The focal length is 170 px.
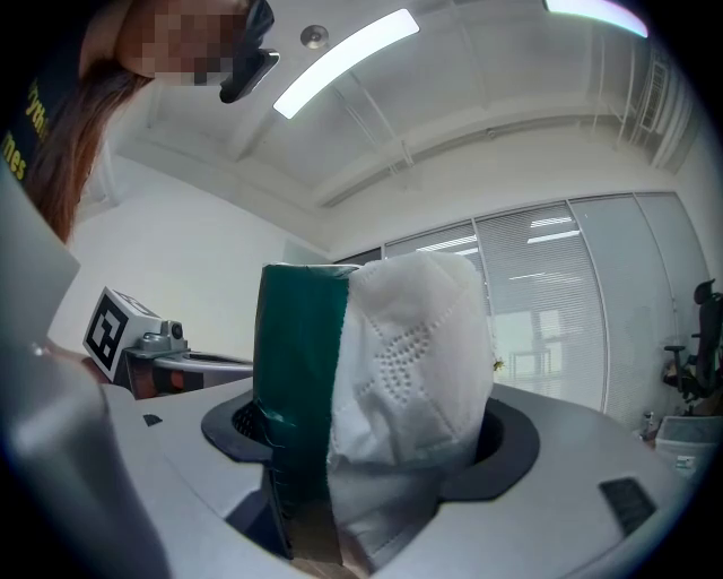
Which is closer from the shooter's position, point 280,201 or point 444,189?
point 444,189

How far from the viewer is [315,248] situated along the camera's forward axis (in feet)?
7.62

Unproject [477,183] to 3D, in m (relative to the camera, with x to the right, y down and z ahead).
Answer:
(1.307, -1.194, 1.548)

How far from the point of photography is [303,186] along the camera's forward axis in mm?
2344

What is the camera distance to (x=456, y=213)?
5.384 ft

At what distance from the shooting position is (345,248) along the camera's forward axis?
96.27 inches

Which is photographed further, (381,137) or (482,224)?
(381,137)

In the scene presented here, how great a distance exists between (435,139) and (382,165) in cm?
72.3

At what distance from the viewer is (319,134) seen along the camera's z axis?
62.08 inches

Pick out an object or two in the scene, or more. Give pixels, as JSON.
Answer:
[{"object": "packet", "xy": [395, 363]}]

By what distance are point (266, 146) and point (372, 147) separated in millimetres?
1341

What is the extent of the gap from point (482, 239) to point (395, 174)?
5.125 ft

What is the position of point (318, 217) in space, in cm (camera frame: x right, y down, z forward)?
(-71.8, -114.8, 259.9)

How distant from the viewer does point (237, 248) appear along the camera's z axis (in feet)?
4.74

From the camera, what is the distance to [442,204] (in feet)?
5.75

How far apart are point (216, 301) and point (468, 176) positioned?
2952 millimetres

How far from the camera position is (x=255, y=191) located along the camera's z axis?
1747mm

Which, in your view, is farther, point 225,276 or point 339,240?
point 339,240
